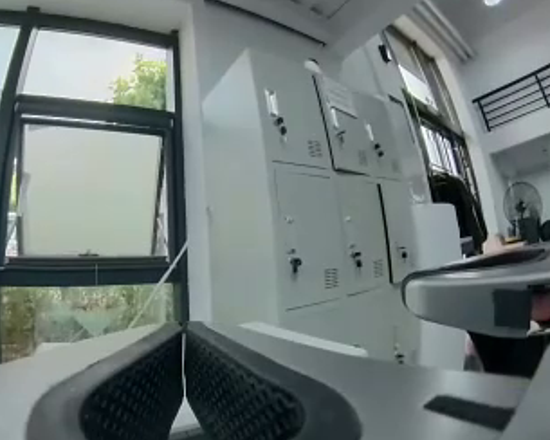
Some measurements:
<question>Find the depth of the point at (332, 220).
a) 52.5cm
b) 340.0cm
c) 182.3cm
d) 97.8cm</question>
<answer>d</answer>
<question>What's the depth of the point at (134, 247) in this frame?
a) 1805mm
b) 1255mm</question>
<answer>b</answer>
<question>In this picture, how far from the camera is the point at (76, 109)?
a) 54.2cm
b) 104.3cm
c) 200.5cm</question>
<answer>b</answer>
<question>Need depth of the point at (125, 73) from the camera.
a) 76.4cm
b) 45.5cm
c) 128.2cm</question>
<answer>c</answer>
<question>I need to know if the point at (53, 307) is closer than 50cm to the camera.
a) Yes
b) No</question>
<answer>b</answer>
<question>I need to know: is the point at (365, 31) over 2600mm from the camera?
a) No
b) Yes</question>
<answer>a</answer>
